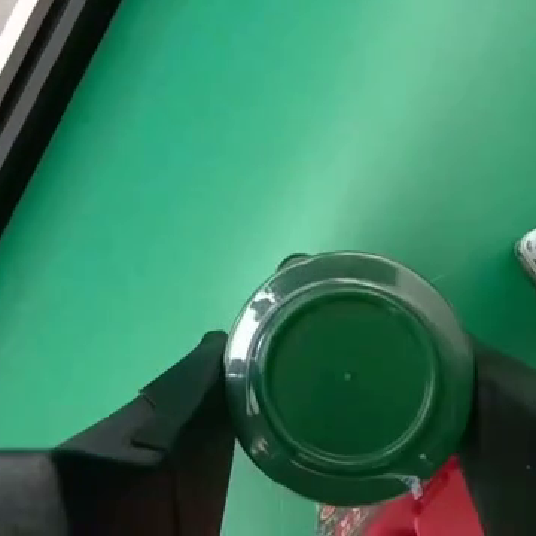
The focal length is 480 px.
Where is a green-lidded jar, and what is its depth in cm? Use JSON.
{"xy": [349, 356], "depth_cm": 7.8}
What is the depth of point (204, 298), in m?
0.199
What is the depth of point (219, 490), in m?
0.082
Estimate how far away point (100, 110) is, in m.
0.210
